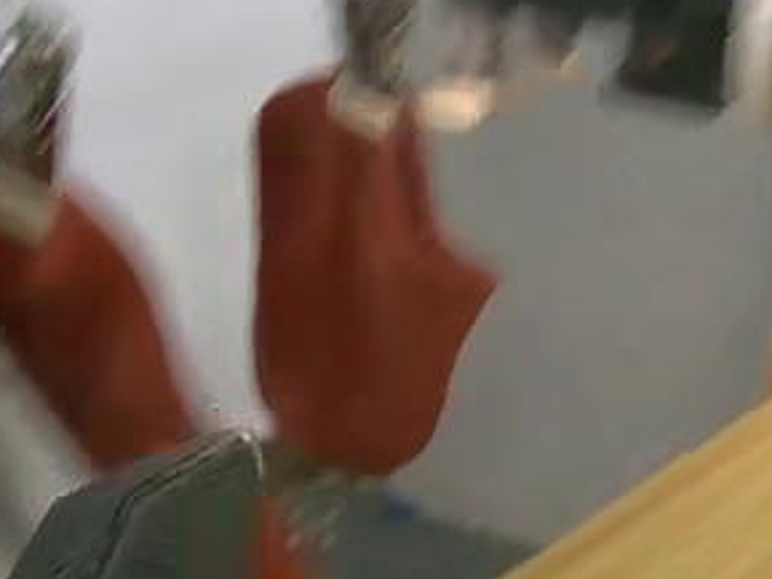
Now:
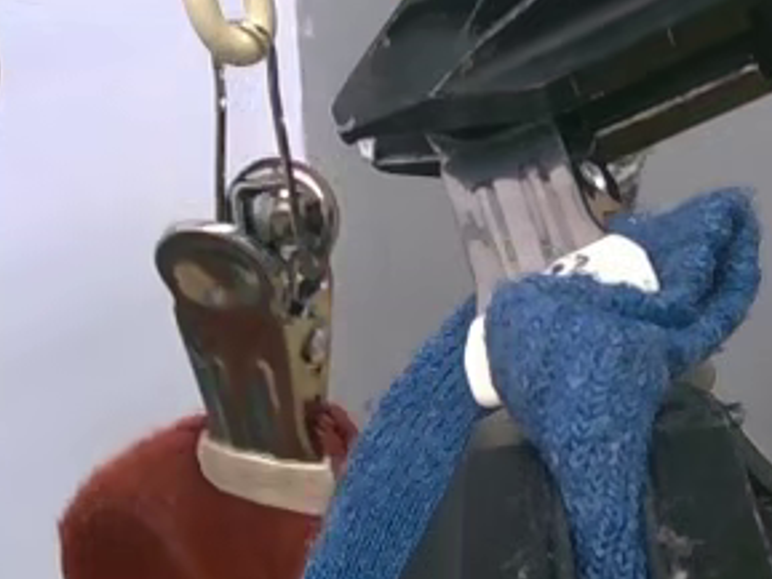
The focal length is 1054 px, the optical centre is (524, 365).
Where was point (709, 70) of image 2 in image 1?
moved
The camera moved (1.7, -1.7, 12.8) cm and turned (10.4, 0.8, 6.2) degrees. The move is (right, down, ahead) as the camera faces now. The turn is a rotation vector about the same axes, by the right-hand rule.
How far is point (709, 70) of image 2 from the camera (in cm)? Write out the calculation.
Same point in image 1: it moved, so can't triangulate
Estimated depth: about 11.3 cm
